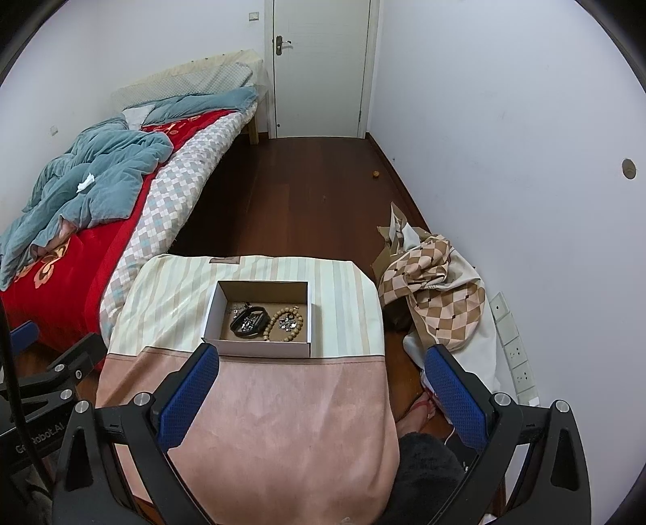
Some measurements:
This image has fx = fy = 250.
distance from camera to the shallow cardboard box @ 274,296, in centimeters? Tell me briefly.
47.2 centimetres.
width check, the shallow cardboard box @ 274,296 vs 23 centimetres: is it wider
(Y/N)
N
